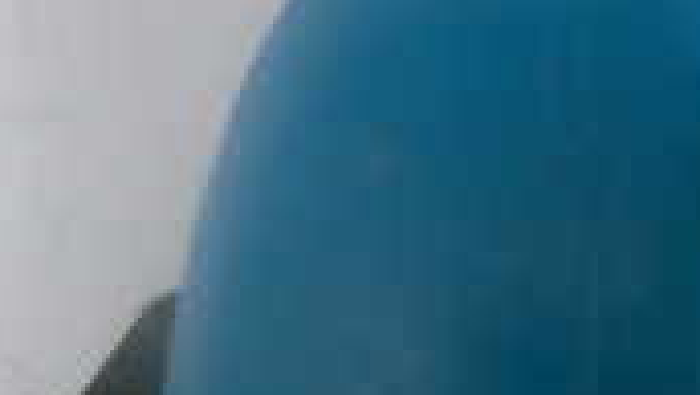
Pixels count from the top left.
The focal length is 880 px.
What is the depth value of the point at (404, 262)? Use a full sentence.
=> By my estimate, the point at (404, 262) is 3 inches from the camera.
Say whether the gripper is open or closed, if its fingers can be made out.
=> Can't tell from this view
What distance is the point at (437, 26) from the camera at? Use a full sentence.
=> Looking through the camera, the point at (437, 26) is about 3 inches away.
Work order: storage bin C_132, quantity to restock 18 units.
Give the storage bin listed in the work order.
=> The storage bin listed is C_132.
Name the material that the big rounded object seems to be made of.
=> It seems to be made of smooth plastic.
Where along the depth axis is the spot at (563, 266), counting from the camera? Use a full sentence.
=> The spot at (563, 266) is at a depth of 3 inches.
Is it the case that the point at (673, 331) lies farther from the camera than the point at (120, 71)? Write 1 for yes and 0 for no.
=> 0
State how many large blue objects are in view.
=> There is one large blue object in view.
